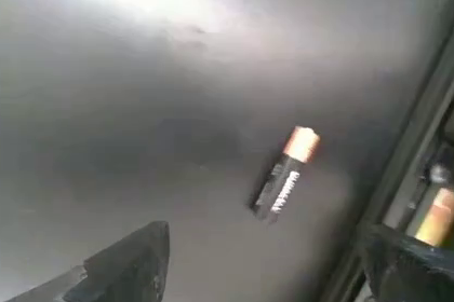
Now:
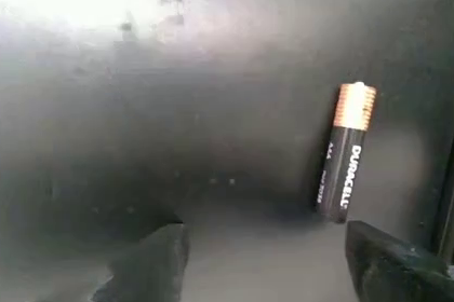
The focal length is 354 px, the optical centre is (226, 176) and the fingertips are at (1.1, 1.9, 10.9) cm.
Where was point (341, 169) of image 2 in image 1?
[279, 185]
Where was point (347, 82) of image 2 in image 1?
[300, 126]
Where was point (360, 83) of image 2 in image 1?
[309, 129]
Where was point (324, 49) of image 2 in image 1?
[292, 98]
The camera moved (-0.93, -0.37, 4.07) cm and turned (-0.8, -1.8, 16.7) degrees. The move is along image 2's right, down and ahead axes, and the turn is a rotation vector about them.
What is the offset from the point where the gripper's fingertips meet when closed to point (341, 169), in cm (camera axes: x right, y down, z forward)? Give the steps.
In image 1: (279, 185)
Lens distortion: small
Corrected for the turn = (279, 185) rotated by (0.8, 1.8, -16.7) degrees = (290, 163)
Shift in x = 290 - 341 = -51 px
Pixels from centre = 290 - 226 = 64 px
Depth = (focal length * move right - pixels from centre * move ahead) / shift = (354 * (-0.93) - 64 * 4.07) / (-51) = (-329.22 - 260.48) / (-51) = -589.7 / (-51) = 11.6 cm
Right of the camera = (x - centre x) * depth / focal length = (341 - 226) * 11.6 / 354 = 3.8 cm
Down from the camera = (y - centre y) * depth / focal length = (169 - 176) * 11.6 / 354 = -0.2 cm
Offset = (right, down, depth) - fingertips = (3.8, -0.2, 11.6) - (1.1, 1.9, 10.9) = (2.7, -2.1, 0.7) cm
Between the fingers? maybe
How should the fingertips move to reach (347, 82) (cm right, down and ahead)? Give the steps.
In image 1: (300, 126)
Lens distortion: small
Corrected for the turn = (300, 126) rotated by (0.8, 1.8, -16.7) degrees = (293, 100)
Shift in x = 293 - 347 = -54 px
Pixels from centre = 293 - 226 = 67 px
Depth = (focal length * move right - pixels from centre * move ahead) / shift = (354 * (-0.93) - 67 * 4.07) / (-54) = (-329.22 - 272.69) / (-54) = -601.91 / (-54) = 11.1 cm
Right of the camera = (x - centre x) * depth / focal length = (347 - 226) * 11.1 / 354 = 3.8 cm
Down from the camera = (y - centre y) * depth / focal length = (82 - 176) * 11.1 / 354 = -2.9 cm
Offset = (right, down, depth) - fingertips = (3.8, -2.9, 11.1) - (1.1, 1.9, 10.9) = (2.7, -4.8, 0.2) cm
Between the fingers? no
